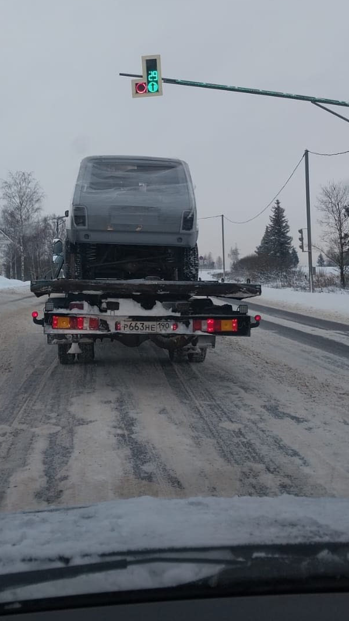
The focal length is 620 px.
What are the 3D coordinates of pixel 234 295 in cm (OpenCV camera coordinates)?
(73, -19, 754)

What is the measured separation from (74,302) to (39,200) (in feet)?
197

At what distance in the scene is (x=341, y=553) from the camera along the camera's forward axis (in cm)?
226

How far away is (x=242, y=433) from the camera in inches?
222

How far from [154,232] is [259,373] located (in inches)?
95.6

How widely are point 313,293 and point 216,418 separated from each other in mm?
21148

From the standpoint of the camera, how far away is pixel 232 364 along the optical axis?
9163 millimetres

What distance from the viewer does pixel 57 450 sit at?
506 cm

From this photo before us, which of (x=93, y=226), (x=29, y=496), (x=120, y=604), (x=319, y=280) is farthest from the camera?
(x=319, y=280)

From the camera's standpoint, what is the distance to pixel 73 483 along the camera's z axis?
434 cm

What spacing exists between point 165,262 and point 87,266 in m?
1.20

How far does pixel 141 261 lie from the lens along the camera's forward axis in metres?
9.24

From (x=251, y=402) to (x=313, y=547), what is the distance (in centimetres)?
457

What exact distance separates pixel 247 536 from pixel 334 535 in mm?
324

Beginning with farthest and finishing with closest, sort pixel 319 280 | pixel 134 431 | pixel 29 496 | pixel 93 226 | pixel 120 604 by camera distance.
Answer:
pixel 319 280, pixel 93 226, pixel 134 431, pixel 29 496, pixel 120 604

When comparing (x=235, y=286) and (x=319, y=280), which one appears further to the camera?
(x=319, y=280)

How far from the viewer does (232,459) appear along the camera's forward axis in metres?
4.89

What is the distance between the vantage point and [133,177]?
9.22 meters

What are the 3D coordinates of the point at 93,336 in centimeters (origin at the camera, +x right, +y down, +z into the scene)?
(-98, 31, 741)

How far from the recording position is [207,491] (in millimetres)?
4210

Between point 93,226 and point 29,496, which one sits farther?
point 93,226

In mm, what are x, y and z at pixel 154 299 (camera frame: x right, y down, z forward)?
(-241, -130, 7256)

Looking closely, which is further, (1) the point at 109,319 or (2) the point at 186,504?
(1) the point at 109,319
